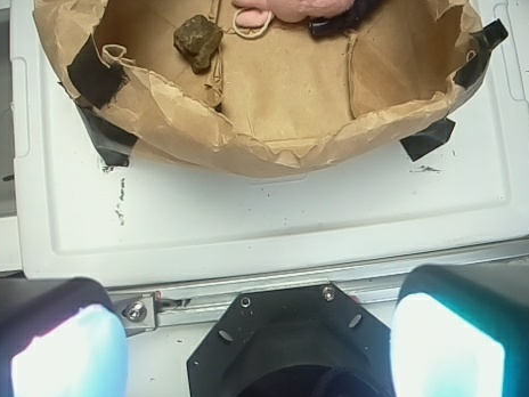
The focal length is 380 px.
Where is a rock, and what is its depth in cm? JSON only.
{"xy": [198, 37], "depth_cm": 26.8}
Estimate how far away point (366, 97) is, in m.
0.283
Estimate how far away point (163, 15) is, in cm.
30.1
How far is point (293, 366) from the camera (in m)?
0.200
